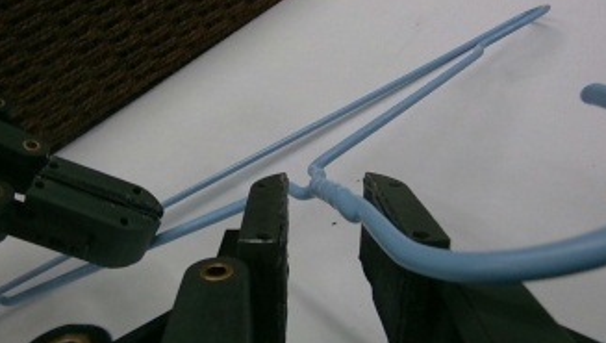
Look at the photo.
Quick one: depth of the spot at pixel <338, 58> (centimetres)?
It's 29.5 centimetres away.
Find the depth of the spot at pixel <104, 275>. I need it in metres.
About 0.202 metres.
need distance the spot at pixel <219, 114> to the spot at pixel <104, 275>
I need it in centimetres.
I get 13.2 centimetres.
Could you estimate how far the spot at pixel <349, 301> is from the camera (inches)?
6.1 inches, roughly.
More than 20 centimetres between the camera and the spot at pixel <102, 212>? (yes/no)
No.
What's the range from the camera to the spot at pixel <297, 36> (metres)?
0.343 metres from the camera.
